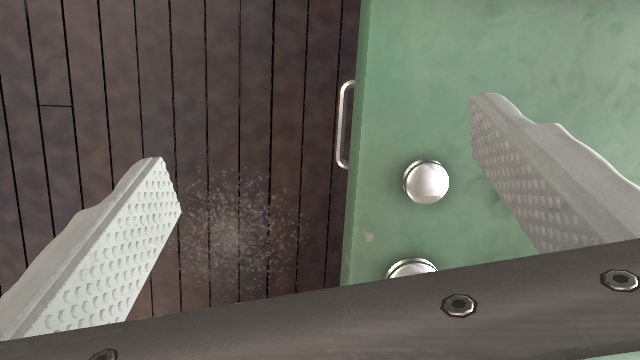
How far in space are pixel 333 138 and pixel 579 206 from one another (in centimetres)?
134.8

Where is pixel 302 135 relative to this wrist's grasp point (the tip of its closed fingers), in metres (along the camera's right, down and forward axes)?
(-0.049, -0.118, 1.250)

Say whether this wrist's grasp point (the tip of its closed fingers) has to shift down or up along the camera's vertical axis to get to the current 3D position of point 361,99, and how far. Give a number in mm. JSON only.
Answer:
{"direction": "up", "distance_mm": 77}

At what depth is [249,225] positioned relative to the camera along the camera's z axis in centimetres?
149.7

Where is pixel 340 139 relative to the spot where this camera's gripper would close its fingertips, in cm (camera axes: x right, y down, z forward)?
(2.8, -4.5, 48.2)

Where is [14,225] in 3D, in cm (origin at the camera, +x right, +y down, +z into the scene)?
(-87.2, 13.0, 144.9)

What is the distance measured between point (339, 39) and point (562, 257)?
132.8 cm

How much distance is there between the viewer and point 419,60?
530 millimetres

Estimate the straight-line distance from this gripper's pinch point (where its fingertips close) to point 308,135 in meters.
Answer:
1.241

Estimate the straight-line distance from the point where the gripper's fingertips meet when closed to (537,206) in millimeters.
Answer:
83

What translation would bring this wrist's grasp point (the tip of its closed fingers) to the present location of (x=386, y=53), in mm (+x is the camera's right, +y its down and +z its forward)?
(70, -123, 340)

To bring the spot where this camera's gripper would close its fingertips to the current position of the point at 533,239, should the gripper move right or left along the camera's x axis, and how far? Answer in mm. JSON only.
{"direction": "right", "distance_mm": 55}

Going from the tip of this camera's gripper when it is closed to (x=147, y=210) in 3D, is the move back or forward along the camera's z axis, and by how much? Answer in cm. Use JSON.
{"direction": "back", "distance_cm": 2.2}

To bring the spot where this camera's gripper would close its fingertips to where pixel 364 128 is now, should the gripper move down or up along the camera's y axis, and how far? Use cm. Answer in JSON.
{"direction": "up", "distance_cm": 4.7}

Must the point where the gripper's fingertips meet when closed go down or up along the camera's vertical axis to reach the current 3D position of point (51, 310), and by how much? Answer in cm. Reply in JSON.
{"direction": "down", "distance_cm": 3.7}

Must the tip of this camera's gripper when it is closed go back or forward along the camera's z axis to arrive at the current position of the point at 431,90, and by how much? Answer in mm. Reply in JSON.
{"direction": "forward", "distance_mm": 355}

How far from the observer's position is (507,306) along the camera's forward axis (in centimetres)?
6.5

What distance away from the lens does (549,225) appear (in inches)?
4.62

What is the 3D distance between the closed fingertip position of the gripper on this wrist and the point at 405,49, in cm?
37.3
